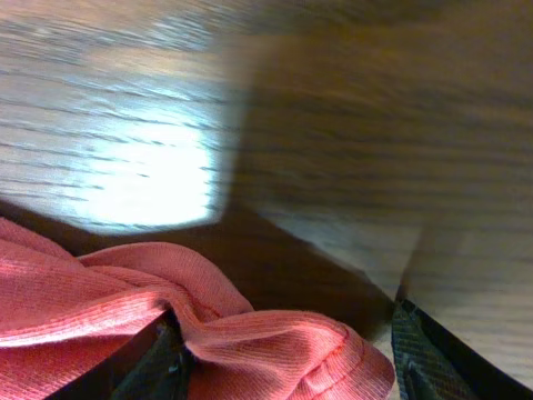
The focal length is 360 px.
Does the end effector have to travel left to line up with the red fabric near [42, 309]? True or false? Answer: true
